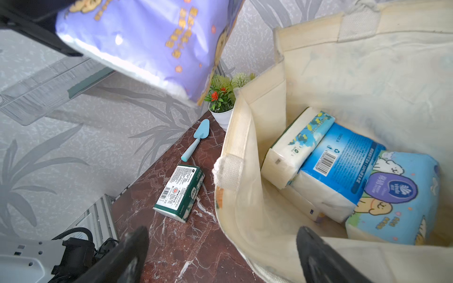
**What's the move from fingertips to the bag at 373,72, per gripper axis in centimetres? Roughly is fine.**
Right by 22 cm, then up by 7 cm, then forward by 18 cm

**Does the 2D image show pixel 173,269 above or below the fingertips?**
Below

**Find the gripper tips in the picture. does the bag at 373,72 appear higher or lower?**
Higher

